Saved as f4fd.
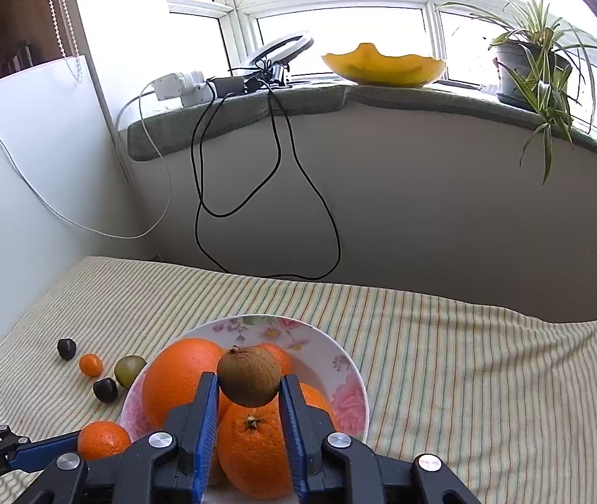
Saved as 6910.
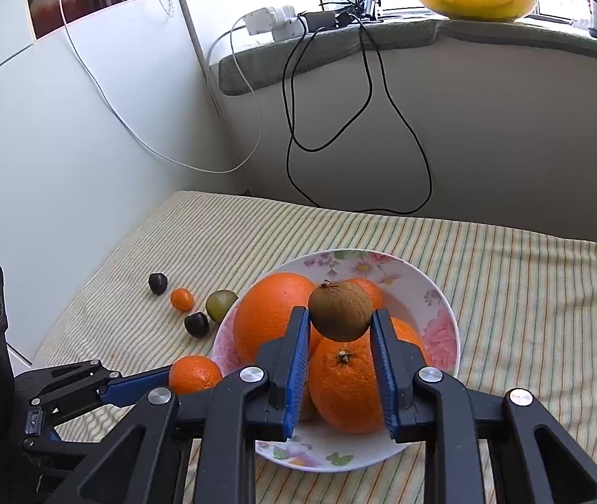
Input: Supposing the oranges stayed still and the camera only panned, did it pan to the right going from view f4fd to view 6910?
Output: No.
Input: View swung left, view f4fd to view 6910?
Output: Yes.
